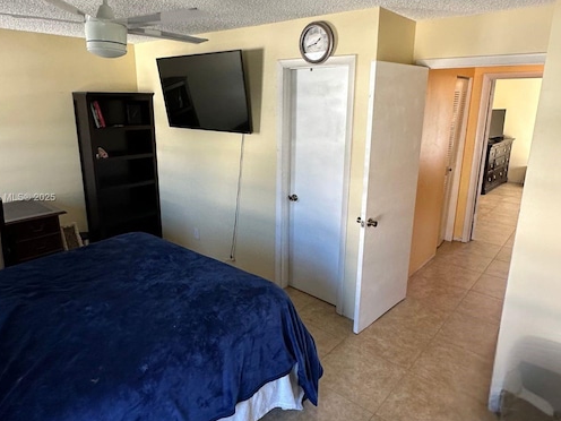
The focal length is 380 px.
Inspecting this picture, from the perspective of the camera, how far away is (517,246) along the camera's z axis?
2.07 meters

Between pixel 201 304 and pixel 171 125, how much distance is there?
2.56 metres

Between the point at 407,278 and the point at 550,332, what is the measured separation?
1.61m

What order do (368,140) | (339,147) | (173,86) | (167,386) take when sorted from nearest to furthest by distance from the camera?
(167,386) → (368,140) → (339,147) → (173,86)

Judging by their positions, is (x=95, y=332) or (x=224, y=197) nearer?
(x=95, y=332)

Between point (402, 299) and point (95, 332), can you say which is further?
point (402, 299)

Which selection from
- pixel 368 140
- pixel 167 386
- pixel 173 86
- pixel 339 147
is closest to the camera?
pixel 167 386

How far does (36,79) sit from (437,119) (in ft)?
12.7

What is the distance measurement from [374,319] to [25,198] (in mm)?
3434

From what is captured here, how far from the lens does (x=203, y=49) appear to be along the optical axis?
3609 mm

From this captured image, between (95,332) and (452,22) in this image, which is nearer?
(95,332)

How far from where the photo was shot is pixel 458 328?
9.95ft

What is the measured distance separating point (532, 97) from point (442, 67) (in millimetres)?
5724

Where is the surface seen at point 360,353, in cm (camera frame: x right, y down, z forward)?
(56, 100, 272)

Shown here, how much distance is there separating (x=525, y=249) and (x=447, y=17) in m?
1.69

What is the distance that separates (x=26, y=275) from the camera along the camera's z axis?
222cm

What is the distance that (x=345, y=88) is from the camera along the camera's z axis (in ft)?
9.33

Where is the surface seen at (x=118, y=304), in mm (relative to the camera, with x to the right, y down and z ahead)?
(-813, 471, 1905)

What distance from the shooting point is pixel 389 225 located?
2946 millimetres

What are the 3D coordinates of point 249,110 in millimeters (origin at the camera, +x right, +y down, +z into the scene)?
(-267, -858, 3224)

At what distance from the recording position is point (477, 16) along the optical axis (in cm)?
255

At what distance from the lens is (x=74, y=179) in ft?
13.0

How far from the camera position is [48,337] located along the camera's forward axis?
1.67m
